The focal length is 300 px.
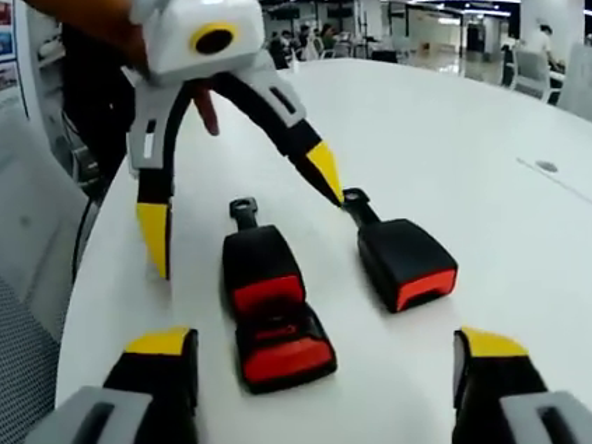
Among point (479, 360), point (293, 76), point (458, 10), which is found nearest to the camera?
point (479, 360)

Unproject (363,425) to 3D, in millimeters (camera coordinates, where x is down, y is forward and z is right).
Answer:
(106, 125, 33)

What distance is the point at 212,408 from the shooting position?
0.138m

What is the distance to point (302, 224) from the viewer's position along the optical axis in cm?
27.0

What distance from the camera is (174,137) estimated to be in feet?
0.606

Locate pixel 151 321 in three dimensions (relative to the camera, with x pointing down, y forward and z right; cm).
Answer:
(7.4, 19.0, -10.6)

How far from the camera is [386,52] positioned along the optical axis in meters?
4.782

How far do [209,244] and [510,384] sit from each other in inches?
9.59

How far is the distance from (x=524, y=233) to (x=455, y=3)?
7008 mm

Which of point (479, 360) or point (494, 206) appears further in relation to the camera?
point (494, 206)

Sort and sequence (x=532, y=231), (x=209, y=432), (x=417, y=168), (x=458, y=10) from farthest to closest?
(x=458, y=10), (x=417, y=168), (x=532, y=231), (x=209, y=432)

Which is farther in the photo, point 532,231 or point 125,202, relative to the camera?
point 125,202

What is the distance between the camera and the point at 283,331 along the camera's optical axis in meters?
0.147

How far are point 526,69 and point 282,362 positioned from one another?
3083mm

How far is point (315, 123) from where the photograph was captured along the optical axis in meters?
0.508

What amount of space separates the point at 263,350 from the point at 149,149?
0.141 meters

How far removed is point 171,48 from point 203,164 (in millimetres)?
285

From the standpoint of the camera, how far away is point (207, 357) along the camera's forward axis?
0.545 feet

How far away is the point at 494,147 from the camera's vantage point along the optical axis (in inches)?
14.92

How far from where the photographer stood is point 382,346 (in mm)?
162

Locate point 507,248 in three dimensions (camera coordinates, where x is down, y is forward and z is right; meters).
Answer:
(0.026, 0.210, 0.183)

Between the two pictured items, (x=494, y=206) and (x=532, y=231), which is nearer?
(x=532, y=231)

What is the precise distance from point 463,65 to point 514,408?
20.613 feet
